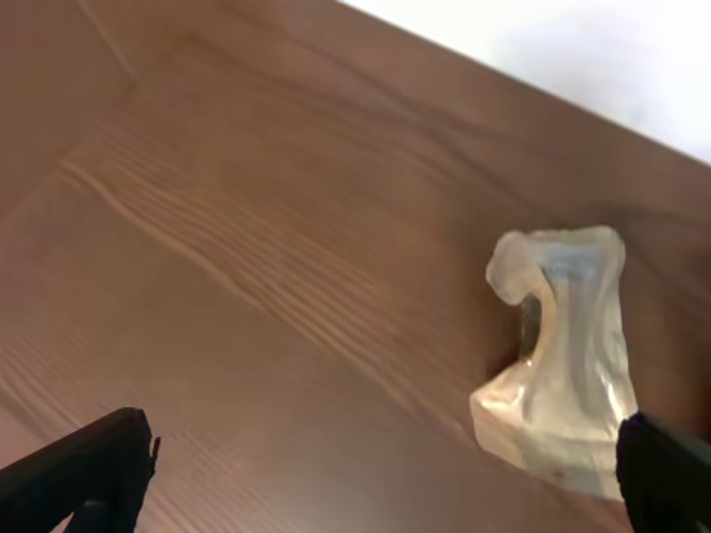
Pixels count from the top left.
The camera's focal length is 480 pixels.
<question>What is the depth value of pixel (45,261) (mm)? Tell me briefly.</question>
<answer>Looking through the camera, pixel (45,261) is about 487 mm away.</answer>
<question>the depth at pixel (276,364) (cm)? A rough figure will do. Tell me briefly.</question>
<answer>Pixel (276,364) is at a depth of 42 cm.</answer>
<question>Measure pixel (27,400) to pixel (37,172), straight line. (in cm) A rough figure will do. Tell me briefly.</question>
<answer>Going straight from pixel (27,400) to pixel (37,172) covers 24 cm.</answer>
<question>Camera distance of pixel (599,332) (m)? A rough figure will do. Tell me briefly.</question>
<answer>Pixel (599,332) lies at roughly 0.39 m from the camera.</answer>
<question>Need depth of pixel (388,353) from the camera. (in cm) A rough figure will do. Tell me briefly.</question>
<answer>The camera is separated from pixel (388,353) by 42 cm.</answer>
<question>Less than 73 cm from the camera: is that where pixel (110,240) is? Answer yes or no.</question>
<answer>yes</answer>
